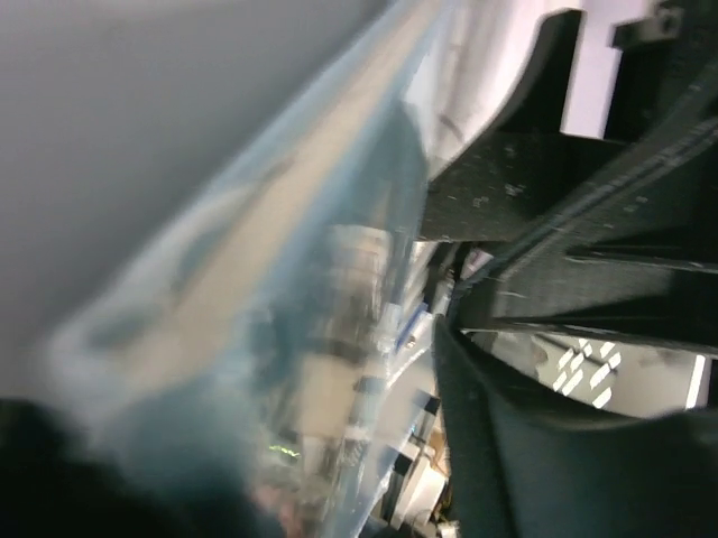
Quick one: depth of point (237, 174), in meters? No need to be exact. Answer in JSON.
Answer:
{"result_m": 0.09}
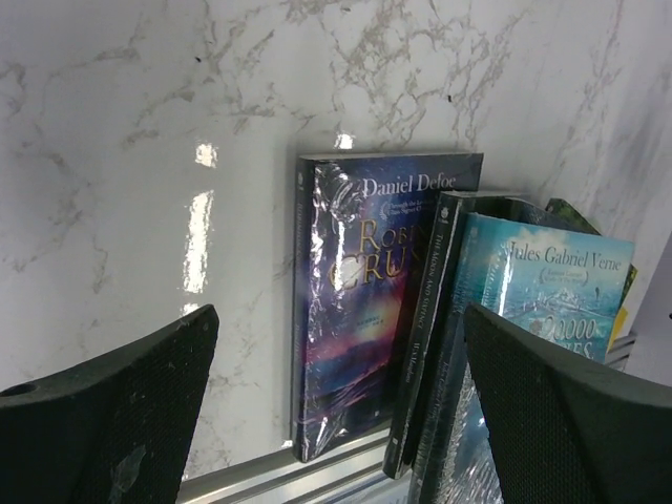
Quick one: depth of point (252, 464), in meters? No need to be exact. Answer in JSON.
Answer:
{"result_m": 0.29}
